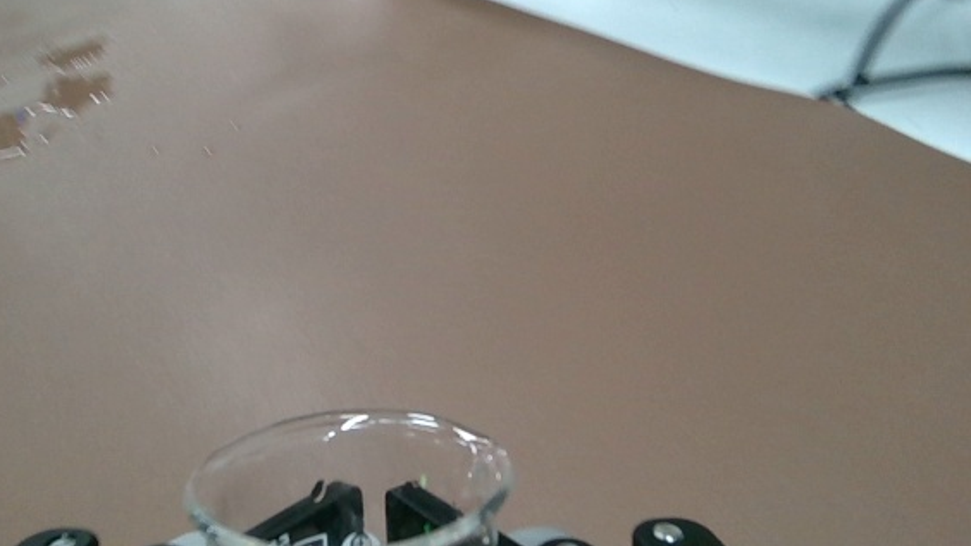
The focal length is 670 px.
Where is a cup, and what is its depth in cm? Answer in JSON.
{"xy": [348, 522], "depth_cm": 13.3}
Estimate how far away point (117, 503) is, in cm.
25.3
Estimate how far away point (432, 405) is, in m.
0.262
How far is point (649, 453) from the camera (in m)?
0.230
